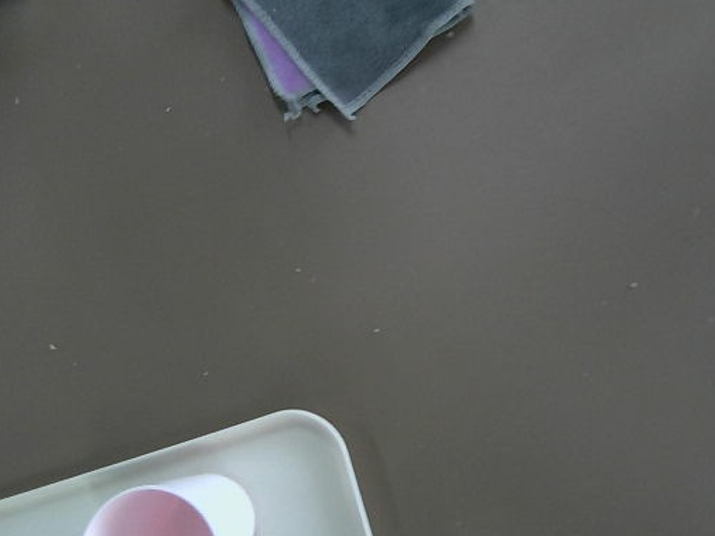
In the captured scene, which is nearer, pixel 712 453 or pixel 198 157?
pixel 712 453

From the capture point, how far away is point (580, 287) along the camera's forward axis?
1.243 ft

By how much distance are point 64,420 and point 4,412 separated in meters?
0.043

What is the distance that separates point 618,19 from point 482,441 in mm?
264

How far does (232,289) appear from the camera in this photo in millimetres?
413

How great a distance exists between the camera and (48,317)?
43.1cm

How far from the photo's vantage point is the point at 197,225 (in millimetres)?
421

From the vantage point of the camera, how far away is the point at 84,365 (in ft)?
1.388

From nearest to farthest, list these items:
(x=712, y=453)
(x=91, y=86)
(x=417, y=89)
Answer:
(x=712, y=453)
(x=417, y=89)
(x=91, y=86)

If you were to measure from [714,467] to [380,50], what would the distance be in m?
0.309

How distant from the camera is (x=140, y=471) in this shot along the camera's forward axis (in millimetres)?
407

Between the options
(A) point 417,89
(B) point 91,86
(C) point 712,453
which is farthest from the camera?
(B) point 91,86

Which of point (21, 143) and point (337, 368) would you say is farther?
point (21, 143)

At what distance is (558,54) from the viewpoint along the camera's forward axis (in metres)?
0.396

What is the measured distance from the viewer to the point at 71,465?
41.7 cm

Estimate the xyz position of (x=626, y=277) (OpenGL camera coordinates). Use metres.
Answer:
(0.155, -0.006, -0.375)

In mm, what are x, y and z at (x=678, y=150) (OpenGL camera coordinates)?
(186, 68, -379)

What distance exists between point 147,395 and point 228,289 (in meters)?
0.085

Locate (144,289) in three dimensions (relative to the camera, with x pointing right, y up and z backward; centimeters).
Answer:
(-13.7, -1.4, -42.2)

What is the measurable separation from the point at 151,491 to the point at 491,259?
22.9 cm

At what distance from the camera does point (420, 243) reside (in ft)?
1.301
